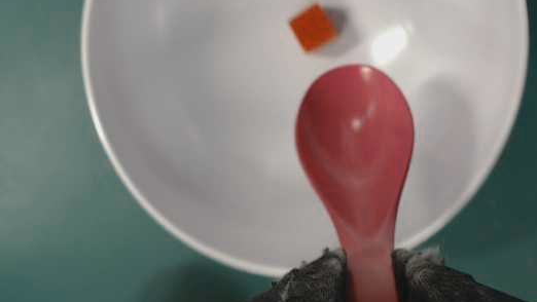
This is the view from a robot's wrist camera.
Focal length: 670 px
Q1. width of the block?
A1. 1.4 centimeters.

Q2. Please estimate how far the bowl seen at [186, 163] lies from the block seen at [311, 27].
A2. 7.2 centimeters.

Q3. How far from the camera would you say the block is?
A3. 26.2 centimeters.

